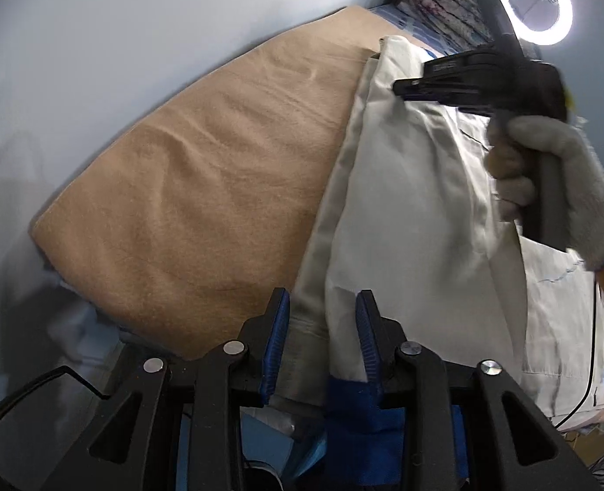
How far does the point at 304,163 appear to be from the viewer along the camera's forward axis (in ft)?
0.563

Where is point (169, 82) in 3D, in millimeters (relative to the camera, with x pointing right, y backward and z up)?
(-110, -173, 129)

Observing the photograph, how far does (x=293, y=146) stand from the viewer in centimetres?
17.5

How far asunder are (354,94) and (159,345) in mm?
254

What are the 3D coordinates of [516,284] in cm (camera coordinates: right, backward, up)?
(16.5, -16.1, -3.3)

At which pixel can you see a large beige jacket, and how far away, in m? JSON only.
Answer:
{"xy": [407, 197], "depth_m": 0.168}

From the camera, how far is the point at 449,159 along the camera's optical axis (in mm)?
189

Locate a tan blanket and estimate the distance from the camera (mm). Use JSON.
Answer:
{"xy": [188, 170], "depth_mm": 144}

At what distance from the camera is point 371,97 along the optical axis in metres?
0.203

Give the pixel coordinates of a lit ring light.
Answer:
(532, 2)

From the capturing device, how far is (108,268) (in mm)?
110

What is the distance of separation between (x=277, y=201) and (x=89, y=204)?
0.367ft

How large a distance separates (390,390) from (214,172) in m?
0.140

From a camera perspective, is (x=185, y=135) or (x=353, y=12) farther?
(x=353, y=12)

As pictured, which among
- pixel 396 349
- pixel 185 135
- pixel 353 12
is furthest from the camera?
pixel 353 12

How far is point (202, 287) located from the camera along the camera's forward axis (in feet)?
0.404

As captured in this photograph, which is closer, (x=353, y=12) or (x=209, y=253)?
(x=209, y=253)

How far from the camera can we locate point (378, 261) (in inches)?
5.61

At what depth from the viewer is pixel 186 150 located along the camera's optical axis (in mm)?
148
